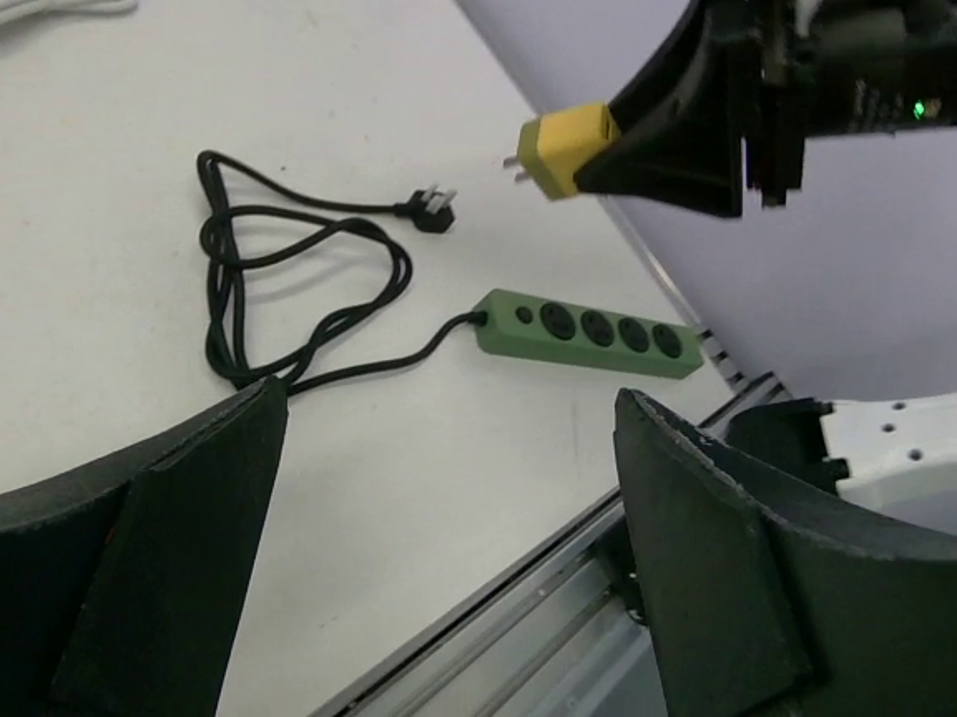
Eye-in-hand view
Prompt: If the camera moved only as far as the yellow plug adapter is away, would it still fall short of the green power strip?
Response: yes

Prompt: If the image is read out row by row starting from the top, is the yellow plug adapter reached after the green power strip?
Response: no

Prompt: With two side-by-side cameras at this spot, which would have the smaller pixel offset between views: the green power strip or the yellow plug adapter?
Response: the green power strip

